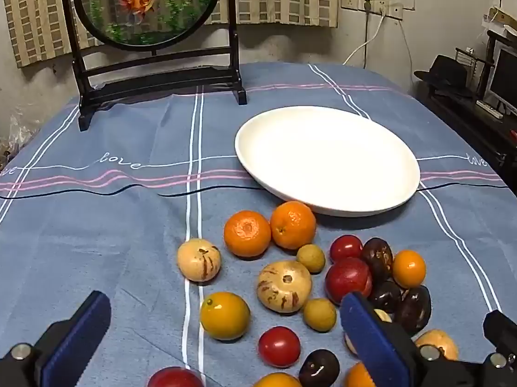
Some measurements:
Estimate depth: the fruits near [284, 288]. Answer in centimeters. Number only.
21.3
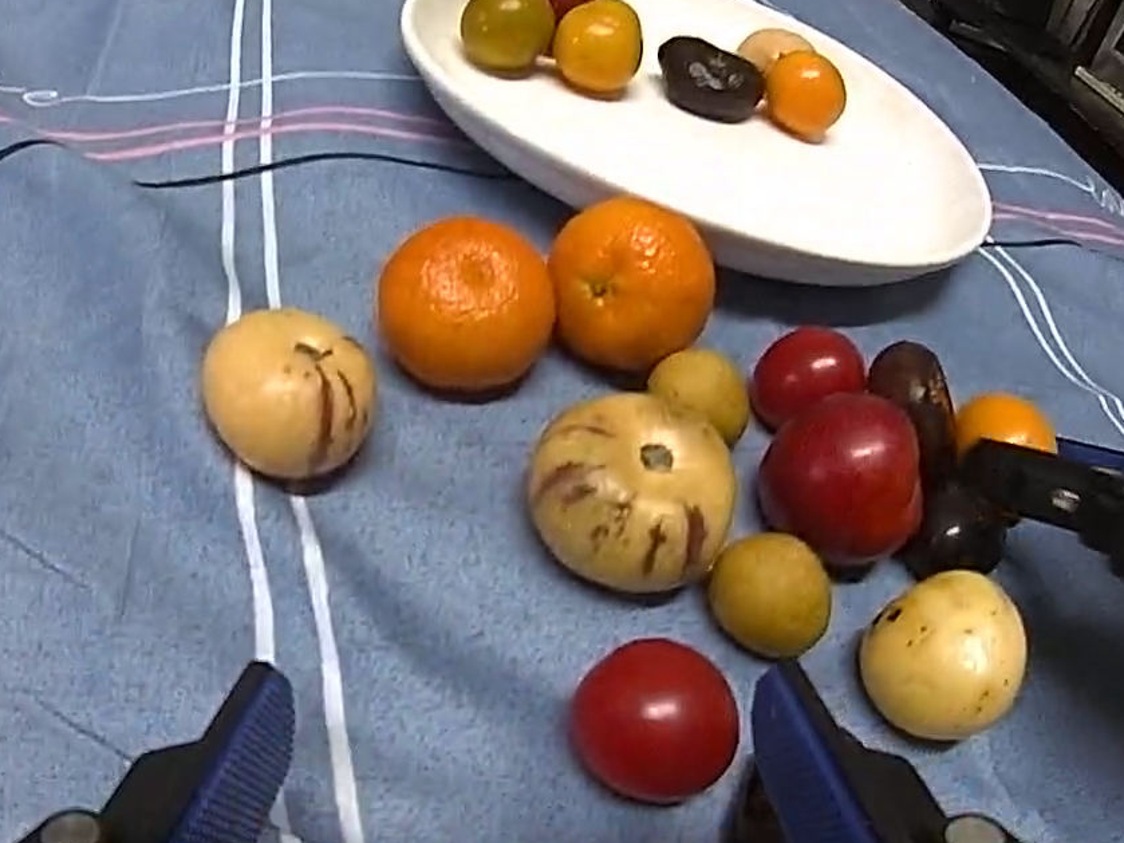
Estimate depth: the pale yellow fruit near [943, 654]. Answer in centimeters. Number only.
15.2
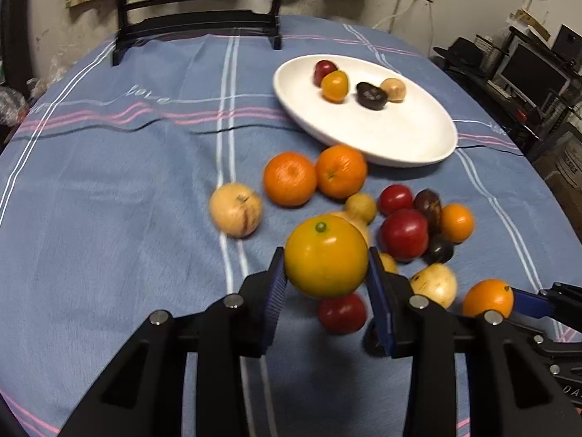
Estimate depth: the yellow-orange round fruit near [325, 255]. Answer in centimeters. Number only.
9.6
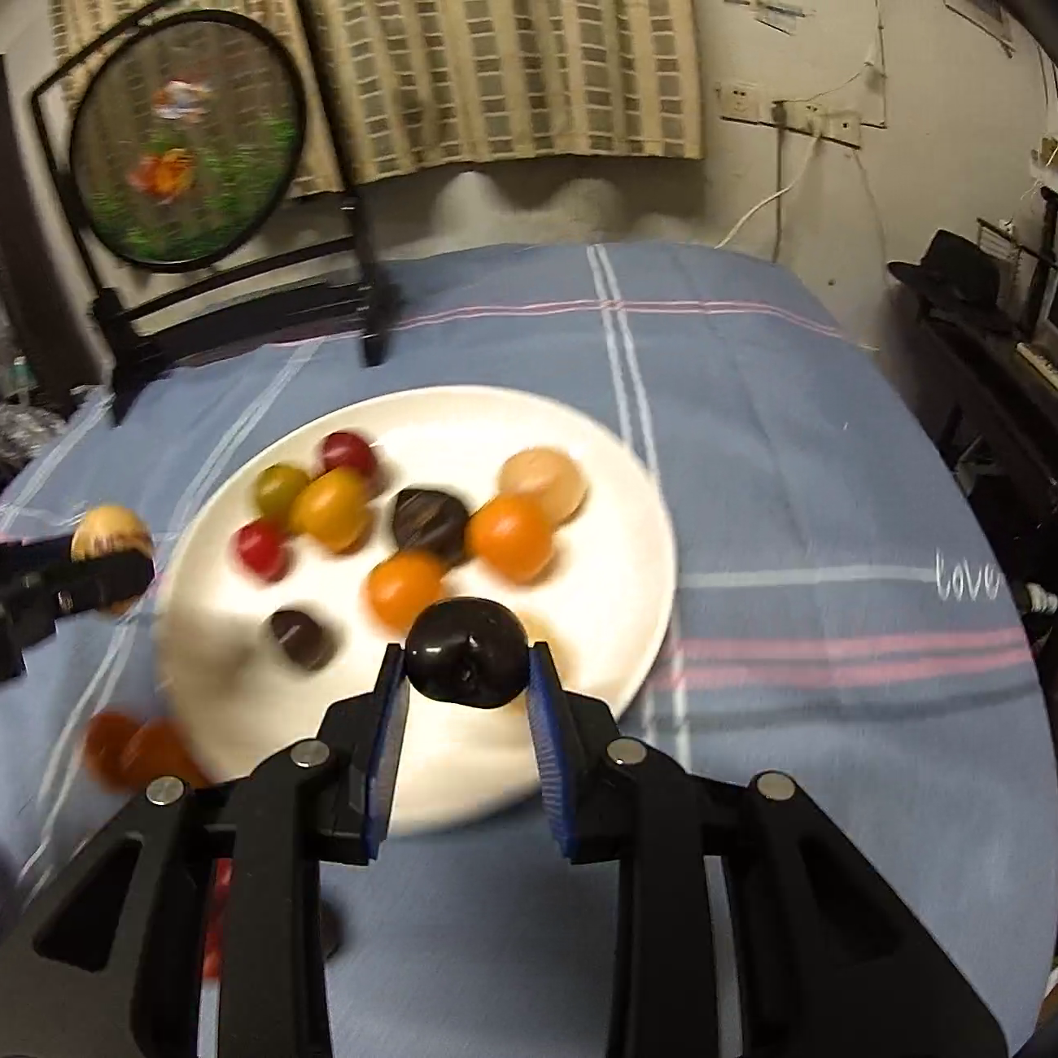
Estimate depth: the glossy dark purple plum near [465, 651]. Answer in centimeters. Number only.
11.5
